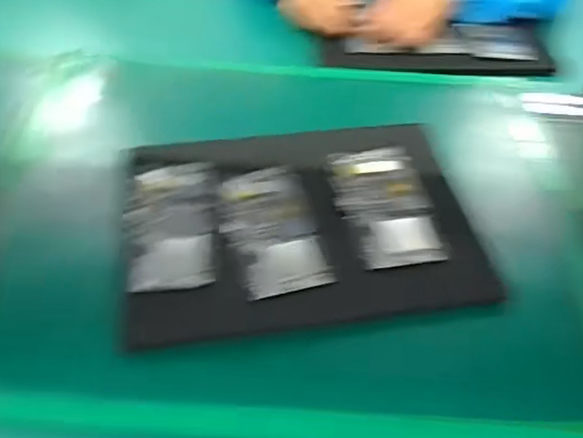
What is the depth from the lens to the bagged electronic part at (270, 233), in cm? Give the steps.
Opposite edges: (249, 171), (293, 292)
Physical span across the line of sight ≈ 12.7 cm
Span in pixels = √((293 − 249)² + (292 − 171)²) = 129 px
Focal length ≈ 600 px
Distance = focal length × physical span / span in pixels = 600 × 12.7 / 129 = 59.1 cm
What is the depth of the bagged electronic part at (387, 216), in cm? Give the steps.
Opposite edges: (364, 150), (404, 266)
Physical span across the line of sight ≈ 12.6 cm
Span in pixels = √((404 − 364)² + (266 − 150)²) = 123 px
Distance = focal length × physical span / span in pixels = 600 × 12.6 / 123 = 61.5 cm
